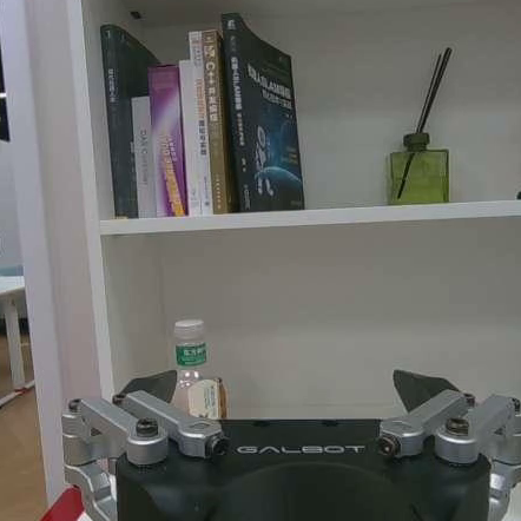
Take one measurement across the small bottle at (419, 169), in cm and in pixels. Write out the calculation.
True size ≈ 9.1 cm
Opposite edges: (390, 169), (448, 169)
Size in the image = 448 - 390 = 58 px
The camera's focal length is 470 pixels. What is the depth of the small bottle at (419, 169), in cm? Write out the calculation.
Depth = focal length × true size / size in the image = 470 × 9.1 / 58 = 73.7 cm
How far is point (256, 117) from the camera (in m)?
0.638
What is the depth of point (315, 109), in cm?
77.8
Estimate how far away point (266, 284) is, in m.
0.824
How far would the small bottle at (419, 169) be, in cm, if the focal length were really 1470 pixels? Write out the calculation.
Depth = focal length × true size / size in the image = 1470 × 9.1 / 58 = 230.6 cm
